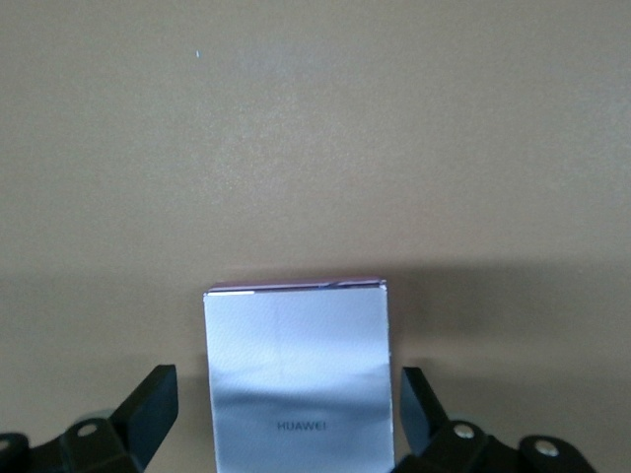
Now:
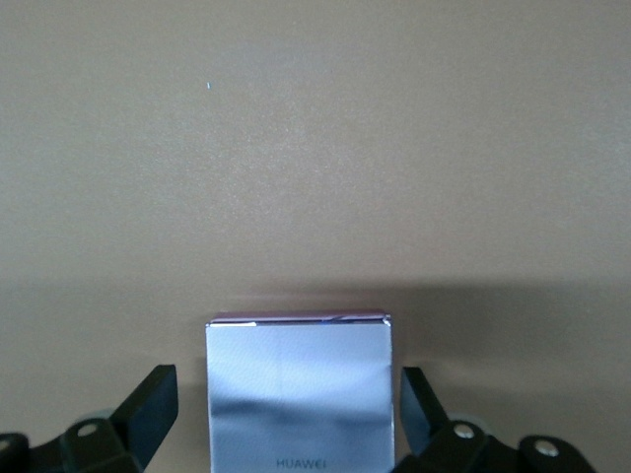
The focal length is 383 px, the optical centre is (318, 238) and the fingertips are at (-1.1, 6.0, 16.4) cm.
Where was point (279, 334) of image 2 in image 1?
[276, 302]
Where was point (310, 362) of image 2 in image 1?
[308, 335]
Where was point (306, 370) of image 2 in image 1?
[305, 346]
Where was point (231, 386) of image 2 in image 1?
[231, 366]
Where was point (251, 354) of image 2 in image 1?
[250, 326]
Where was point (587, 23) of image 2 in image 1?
out of view
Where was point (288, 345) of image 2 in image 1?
[286, 315]
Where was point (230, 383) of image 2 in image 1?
[230, 362]
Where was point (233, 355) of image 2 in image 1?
[231, 328]
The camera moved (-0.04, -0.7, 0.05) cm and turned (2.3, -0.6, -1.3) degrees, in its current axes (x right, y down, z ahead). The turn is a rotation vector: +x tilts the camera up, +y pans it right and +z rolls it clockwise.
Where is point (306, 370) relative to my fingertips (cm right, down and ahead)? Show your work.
Match in image 1: (305, 346)
Lens distortion: small
With the camera's turn undone = (305, 346) rotated by (-2.3, 0.6, 1.3) degrees = (306, 362)
Parallax in y = 362 - 370 = -8 px, too small to triangulate
Depth ≈ 14.9 cm
Right of the camera = (x - centre x) × depth / focal length = (306 - 318) × 14.9 / 383 = -0.5 cm
Down from the camera = (y - centre y) × depth / focal length = (370 - 238) × 14.9 / 383 = 5.1 cm
From the fingertips = (right, down, depth) - fingertips = (-0.5, 5.1, 14.9) - (-1.1, 6.0, 16.4) = (0.6, -0.9, -1.5) cm
Is that point where the fingertips would close? yes
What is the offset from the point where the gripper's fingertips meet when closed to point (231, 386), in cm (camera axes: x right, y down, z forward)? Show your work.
Match in image 1: (231, 366)
Lens distortion: small
With the camera's turn undone = (231, 366) rotated by (-2.3, 0.6, 1.3) degrees = (231, 381)
Parallax in y = 381 - 386 = -5 px, too small to triangulate
Depth ≈ 15.1 cm
Right of the camera = (x - centre x) × depth / focal length = (231 - 318) × 15.1 / 383 = -3.4 cm
Down from the camera = (y - centre y) × depth / focal length = (386 - 238) × 15.1 / 383 = 5.8 cm
From the fingertips = (right, down, depth) - fingertips = (-3.4, 5.8, 15.1) - (-1.1, 6.0, 16.4) = (-2.3, -0.2, -1.3) cm
Is that point where the fingertips would close? maybe
